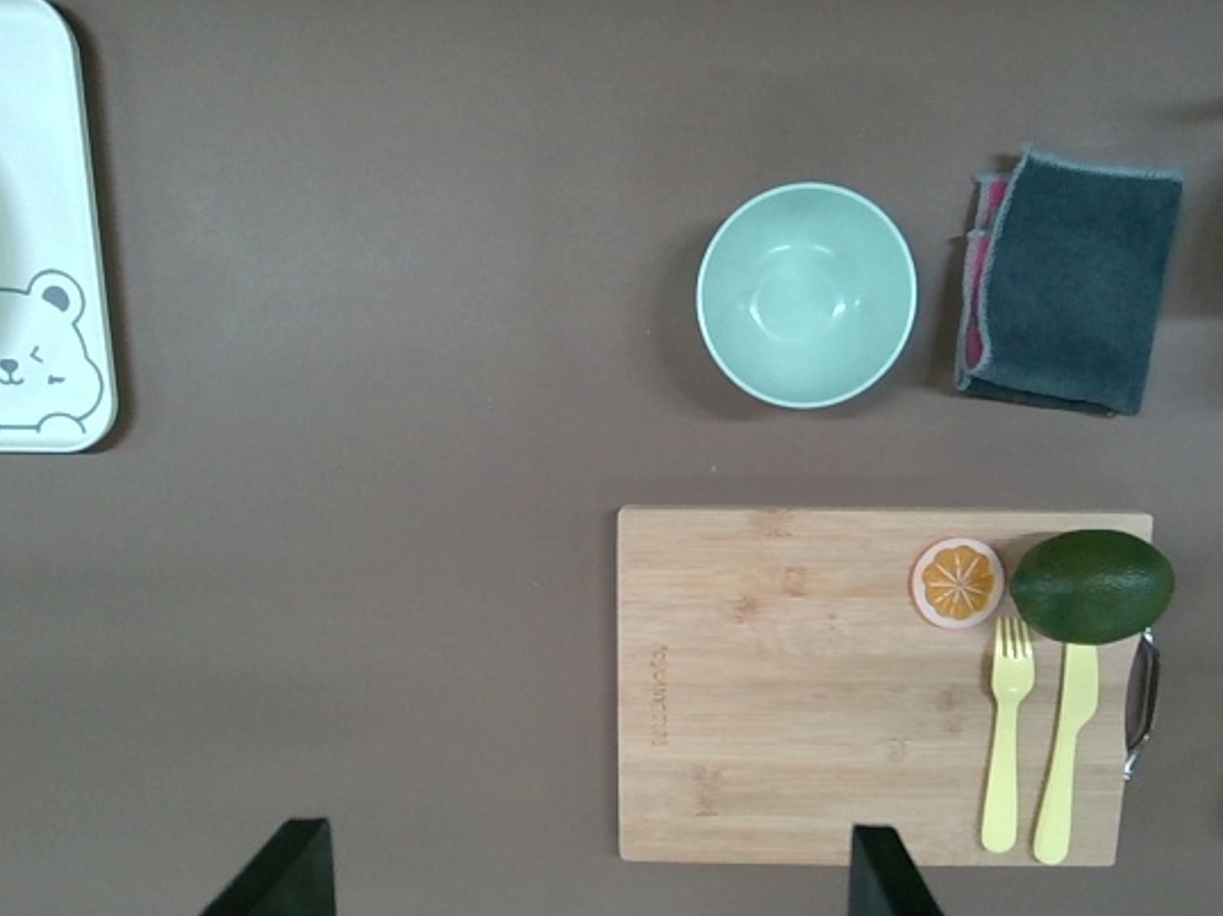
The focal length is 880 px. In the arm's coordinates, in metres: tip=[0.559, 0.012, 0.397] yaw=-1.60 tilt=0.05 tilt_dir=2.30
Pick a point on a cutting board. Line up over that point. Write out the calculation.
Cutting board: pixel (796, 710)
Spot straight below the gripper: (658, 527)
Error right in the picture ≈ 0.089 m
Error up in the picture ≈ -0.119 m
Picture right, in the arm's axes = (cos(yaw), sin(yaw)) = (cos(-1.60), sin(-1.60)) = (-0.029, -1.000)
Picture up, in the arm's axes = (-sin(yaw), cos(yaw)) = (1.000, -0.029)
Move = error right × picture right + error up × picture up = 0.089 × (-0.029, -1.000) + (-0.119) × (1.000, -0.029) = (-0.122, -0.086) m
Goal = tip + move = (0.559, 0.012) + (-0.122, -0.086) = (0.437, -0.074) m
Distance to move = √((-0.122)² + (-0.086)²) = 0.149 m
Lined up before moving (within 0.02 m)? 0.149 ≥ 0.02, so no
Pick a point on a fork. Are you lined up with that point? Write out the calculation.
Fork: pixel (1012, 669)
Spot straight below the gripper: (658, 527)
Error right in the picture ≈ 0.221 m
Error up in the picture ≈ -0.089 m
Picture right, in the arm's axes = (cos(yaw), sin(yaw)) = (cos(-1.60), sin(-1.60)) = (-0.029, -1.000)
Picture up, in the arm's axes = (-sin(yaw), cos(yaw)) = (1.000, -0.029)
Move = error right × picture right + error up × picture up = 0.221 × (-0.029, -1.000) + (-0.089) × (1.000, -0.029) = (-0.095, -0.218) m
Goal = tip + move = (0.559, 0.012) + (-0.095, -0.218) = (0.464, -0.206) m
Distance to move = √((-0.095)² + (-0.218)²) = 0.238 m
Lined up (within 0.02 m)? 0.238 ≥ 0.02, so no
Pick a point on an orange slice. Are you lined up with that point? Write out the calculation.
Orange slice: pixel (958, 580)
Spot straight below the gripper: (658, 527)
Error right in the picture ≈ 0.185 m
Error up in the picture ≈ -0.033 m
Picture right, in the arm's axes = (cos(yaw), sin(yaw)) = (cos(-1.60), sin(-1.60)) = (-0.029, -1.000)
Picture up, in the arm's axes = (-sin(yaw), cos(yaw)) = (1.000, -0.029)
Move = error right × picture right + error up × picture up = 0.185 × (-0.029, -1.000) + (-0.033) × (1.000, -0.029) = (-0.038, -0.184) m
Goal = tip + move = (0.559, 0.012) + (-0.038, -0.184) = (0.521, -0.172) m
Distance to move = √((-0.038)² + (-0.184)²) = 0.188 m
Lined up (within 0.02 m)? 0.188 ≥ 0.02, so no
